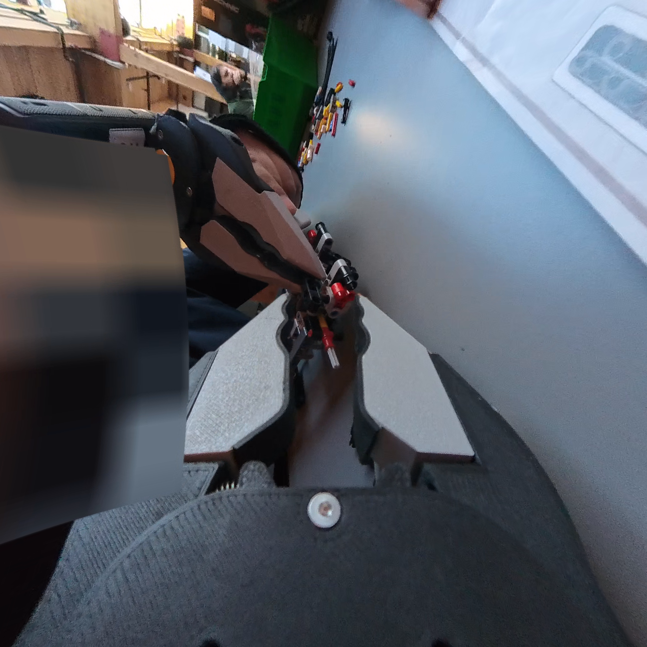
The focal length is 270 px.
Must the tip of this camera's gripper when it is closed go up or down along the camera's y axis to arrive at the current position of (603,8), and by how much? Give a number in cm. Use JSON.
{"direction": "up", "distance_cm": 7.8}

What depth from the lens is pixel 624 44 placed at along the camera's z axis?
74mm

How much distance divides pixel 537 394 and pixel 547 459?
0.02m

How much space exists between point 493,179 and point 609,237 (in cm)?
5.2

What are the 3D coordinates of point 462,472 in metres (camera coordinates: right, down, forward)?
(0.031, 0.033, 0.060)

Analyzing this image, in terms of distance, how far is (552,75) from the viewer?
90mm

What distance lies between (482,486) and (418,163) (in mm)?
168

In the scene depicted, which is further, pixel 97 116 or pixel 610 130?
pixel 97 116

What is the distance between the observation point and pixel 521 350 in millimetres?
89

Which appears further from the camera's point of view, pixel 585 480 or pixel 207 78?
pixel 207 78

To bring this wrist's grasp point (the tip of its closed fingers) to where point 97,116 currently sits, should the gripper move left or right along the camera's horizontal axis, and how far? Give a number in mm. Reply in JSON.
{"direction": "left", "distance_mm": 132}

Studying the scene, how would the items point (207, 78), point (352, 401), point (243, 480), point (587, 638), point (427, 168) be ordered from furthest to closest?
point (207, 78), point (352, 401), point (427, 168), point (243, 480), point (587, 638)

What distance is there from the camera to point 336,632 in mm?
37

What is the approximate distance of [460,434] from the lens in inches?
2.68

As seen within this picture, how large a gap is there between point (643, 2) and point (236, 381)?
0.493 ft

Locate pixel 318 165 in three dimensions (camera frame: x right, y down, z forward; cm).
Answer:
(-0.8, -23.4, 40.2)

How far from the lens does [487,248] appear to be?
10.8cm

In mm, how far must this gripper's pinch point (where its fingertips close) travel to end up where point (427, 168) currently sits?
94

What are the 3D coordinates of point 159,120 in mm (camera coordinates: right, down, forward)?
(-111, -138, 185)

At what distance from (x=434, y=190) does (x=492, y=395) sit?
0.11 m

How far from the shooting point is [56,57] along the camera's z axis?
11.187 ft

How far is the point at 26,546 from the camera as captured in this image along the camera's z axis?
0.20 meters

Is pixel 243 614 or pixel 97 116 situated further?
pixel 97 116

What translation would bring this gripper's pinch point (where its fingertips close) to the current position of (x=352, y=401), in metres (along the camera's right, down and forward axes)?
(0.021, 0.068, 0.037)

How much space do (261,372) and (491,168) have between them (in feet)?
0.40

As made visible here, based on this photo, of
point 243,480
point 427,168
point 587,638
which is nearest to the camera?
point 587,638

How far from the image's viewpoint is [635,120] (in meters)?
0.07
